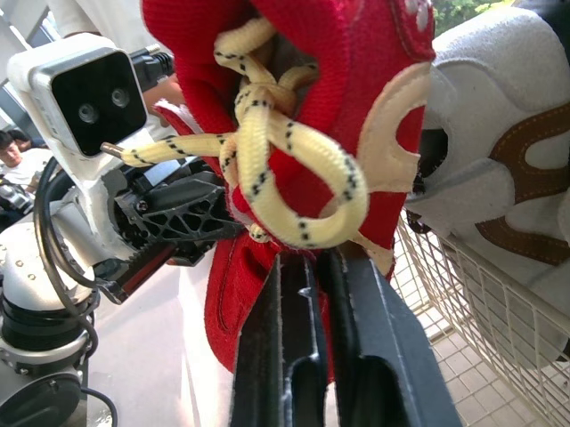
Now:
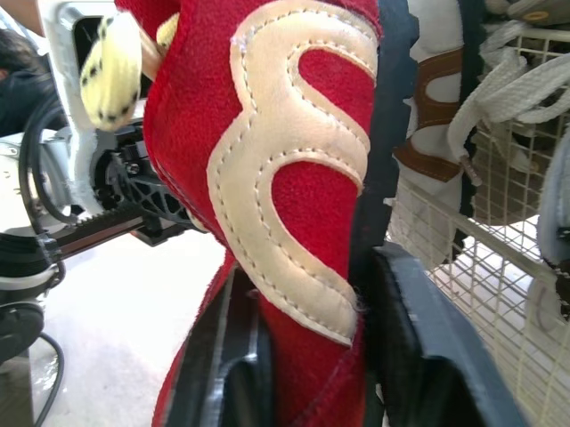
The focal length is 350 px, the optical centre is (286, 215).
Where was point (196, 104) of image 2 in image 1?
moved
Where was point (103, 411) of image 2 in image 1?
out of view
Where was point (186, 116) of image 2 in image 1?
moved
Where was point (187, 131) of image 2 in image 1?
moved
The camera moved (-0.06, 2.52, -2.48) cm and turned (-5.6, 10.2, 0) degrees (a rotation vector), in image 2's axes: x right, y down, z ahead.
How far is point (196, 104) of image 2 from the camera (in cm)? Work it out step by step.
Match in image 1: it moved, so can't triangulate
Depth by eye ≈ 6.2 cm
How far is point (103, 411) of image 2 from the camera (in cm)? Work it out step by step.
Match in image 1: out of view, so can't triangulate
Depth by eye ≈ 29.4 cm
